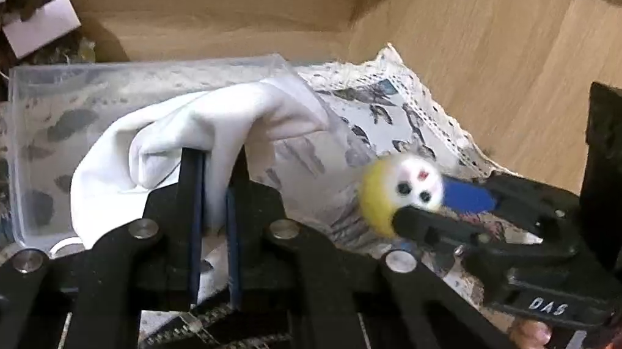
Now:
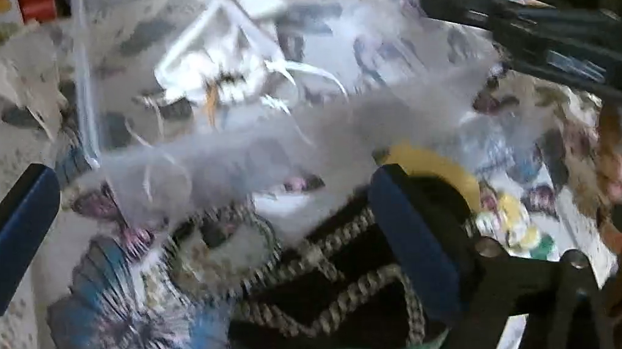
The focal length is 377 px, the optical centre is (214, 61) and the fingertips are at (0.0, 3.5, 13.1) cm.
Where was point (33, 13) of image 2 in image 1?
out of view
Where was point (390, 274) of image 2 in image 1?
[250, 344]
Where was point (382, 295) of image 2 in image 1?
out of view
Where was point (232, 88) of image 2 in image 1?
[142, 181]
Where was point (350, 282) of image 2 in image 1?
[216, 347]
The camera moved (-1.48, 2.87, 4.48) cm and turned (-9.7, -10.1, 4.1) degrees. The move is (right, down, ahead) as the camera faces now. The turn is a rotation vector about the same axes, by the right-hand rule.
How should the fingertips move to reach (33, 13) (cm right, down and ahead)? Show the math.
Same point in image 1: out of view, so can't triangulate
Depth by eye ≈ 28.5 cm
Right of the camera ≈ -15.1 cm
Down from the camera ≈ -4.1 cm
Offset = (right, down, depth) − fingertips = (-15.1, -4.1, 28.5) − (0.0, 3.5, 13.1) = (-15.1, -7.6, 15.4) cm
Between the fingers? no
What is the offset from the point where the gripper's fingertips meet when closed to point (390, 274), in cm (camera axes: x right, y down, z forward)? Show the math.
Same point in image 1: (250, 344)
Lens distortion: too large to triangulate
Depth by eye ≈ 12.0 cm
Right of the camera ≈ 7.0 cm
Down from the camera ≈ 8.5 cm
Offset = (right, down, depth) − fingertips = (7.0, 8.5, 12.0) − (0.0, 3.5, 13.1) = (7.0, 5.0, -1.1) cm
Between the fingers? no
